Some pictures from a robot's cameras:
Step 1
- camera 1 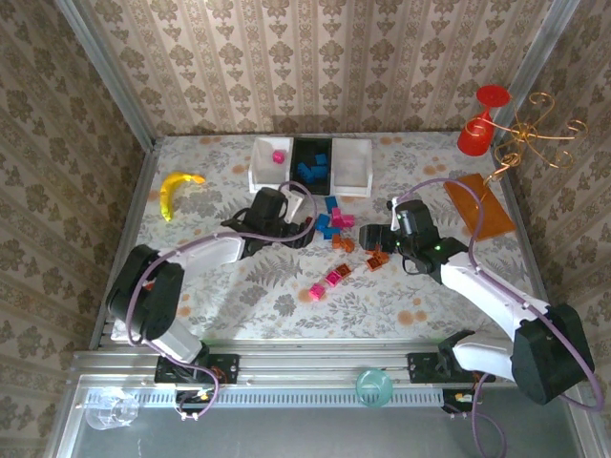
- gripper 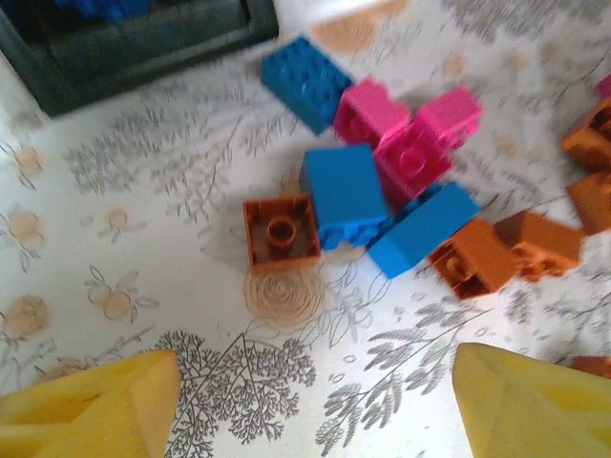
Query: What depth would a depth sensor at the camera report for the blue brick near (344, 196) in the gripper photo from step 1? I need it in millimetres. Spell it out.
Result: one hundred sixty-eight millimetres
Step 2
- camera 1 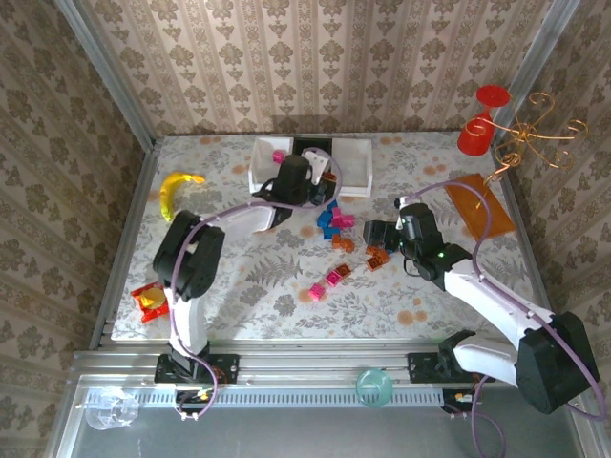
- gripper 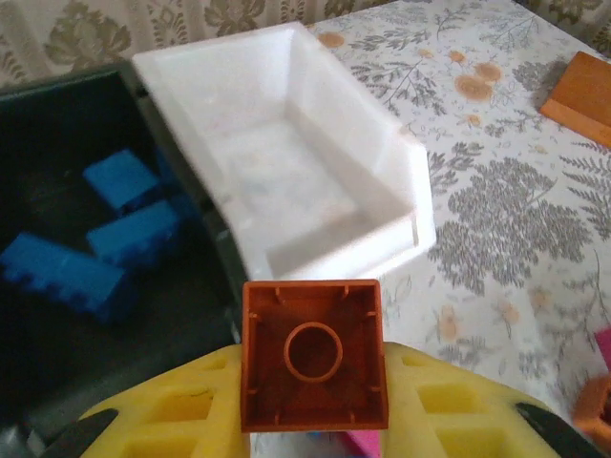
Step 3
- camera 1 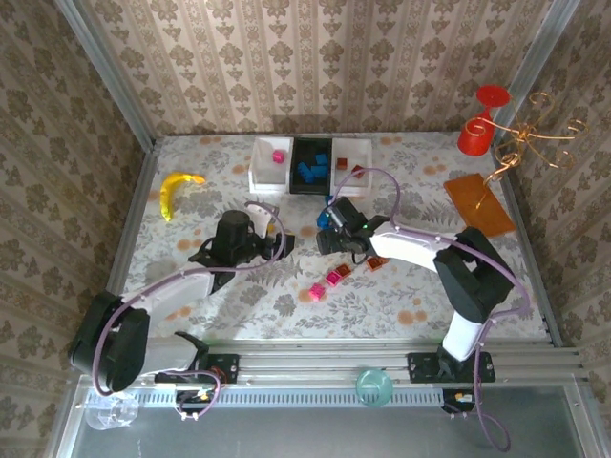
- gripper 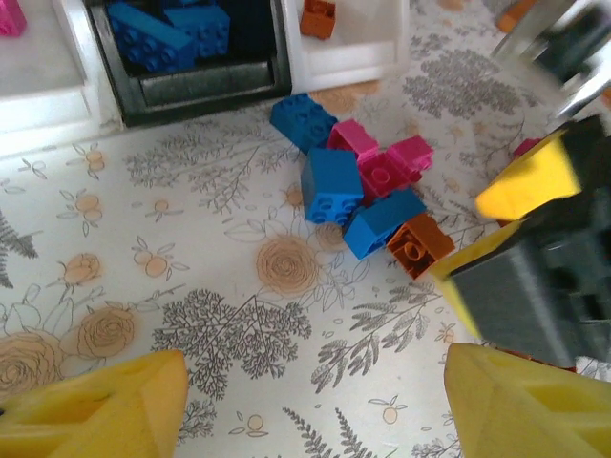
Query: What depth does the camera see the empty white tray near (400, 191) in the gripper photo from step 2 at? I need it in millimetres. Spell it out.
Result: two hundred thirty-two millimetres
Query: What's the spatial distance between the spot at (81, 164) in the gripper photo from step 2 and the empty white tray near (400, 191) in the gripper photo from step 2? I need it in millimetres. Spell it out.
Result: two hundred thirteen millimetres
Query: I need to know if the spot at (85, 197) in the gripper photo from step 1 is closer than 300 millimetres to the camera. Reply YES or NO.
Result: YES
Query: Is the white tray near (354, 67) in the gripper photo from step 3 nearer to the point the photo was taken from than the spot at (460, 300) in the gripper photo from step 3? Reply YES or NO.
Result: NO
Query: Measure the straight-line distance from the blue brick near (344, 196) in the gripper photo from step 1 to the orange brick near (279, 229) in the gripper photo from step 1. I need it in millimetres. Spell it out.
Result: thirty-five millimetres
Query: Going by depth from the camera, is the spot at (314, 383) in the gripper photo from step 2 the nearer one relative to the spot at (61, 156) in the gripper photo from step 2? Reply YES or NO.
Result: YES
